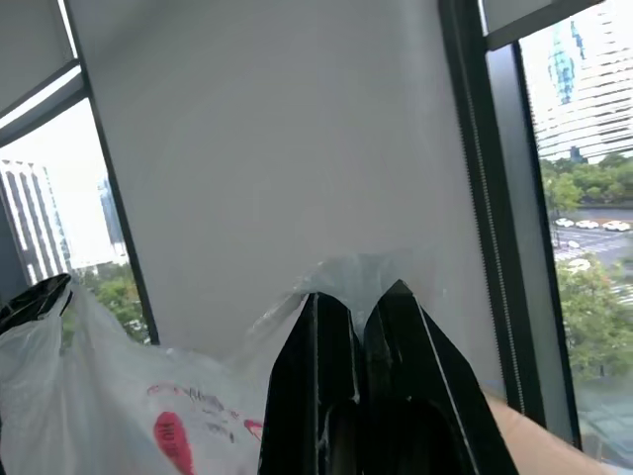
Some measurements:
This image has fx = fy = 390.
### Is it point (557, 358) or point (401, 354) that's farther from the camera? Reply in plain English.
Looks like point (557, 358).

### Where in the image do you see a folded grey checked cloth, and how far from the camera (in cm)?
There isn't a folded grey checked cloth in this view.

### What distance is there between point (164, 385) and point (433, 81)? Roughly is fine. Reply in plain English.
Just about 76 cm.

